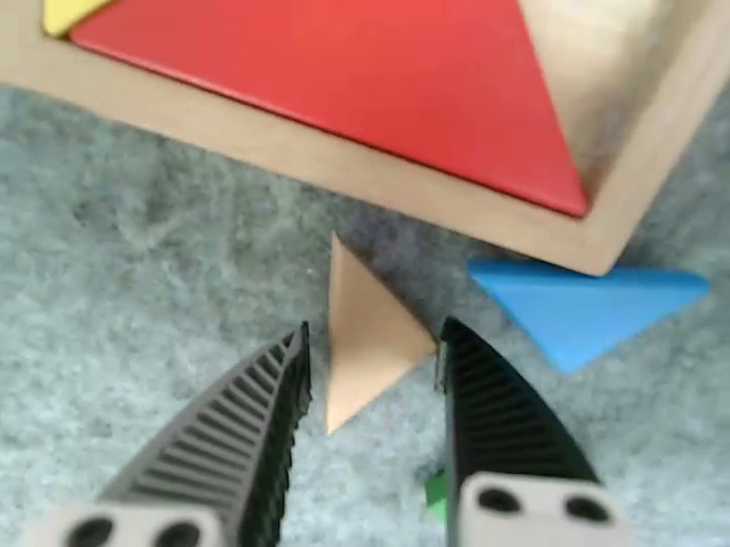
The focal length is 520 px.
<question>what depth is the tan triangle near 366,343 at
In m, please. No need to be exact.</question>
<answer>Around 0.12 m.</answer>
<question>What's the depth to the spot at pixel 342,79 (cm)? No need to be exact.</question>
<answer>The spot at pixel 342,79 sits about 9 cm away.</answer>
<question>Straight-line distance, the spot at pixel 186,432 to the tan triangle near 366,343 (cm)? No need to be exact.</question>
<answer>About 4 cm apart.</answer>
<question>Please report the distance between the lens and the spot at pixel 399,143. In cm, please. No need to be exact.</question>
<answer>The spot at pixel 399,143 sits about 9 cm away.</answer>
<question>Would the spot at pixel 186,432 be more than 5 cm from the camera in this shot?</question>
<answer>Yes</answer>
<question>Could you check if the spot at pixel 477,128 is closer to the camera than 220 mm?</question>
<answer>Yes</answer>
